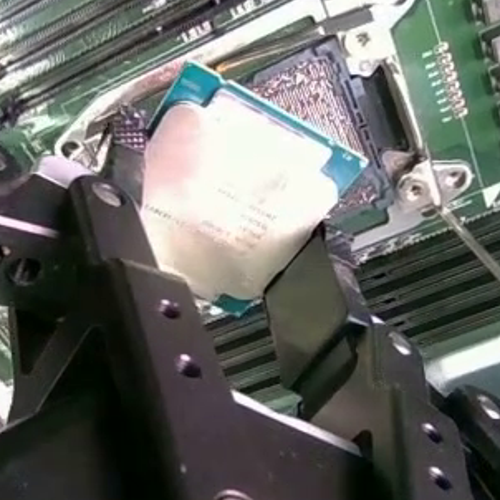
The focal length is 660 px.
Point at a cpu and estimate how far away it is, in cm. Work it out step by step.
Position in the image: (230, 192)
Edge pixels: (146, 146), (305, 241)
Span in pixels = √((305 - 146)² + (241 - 146)²) = 185 px
True span ≈ 4.2 cm
Depth = focal length · true span / span in pixels = 660 · 4.2 / 185 = 15.0 cm
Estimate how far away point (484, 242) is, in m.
0.20
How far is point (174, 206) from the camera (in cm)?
14.5
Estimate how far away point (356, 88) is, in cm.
17.1
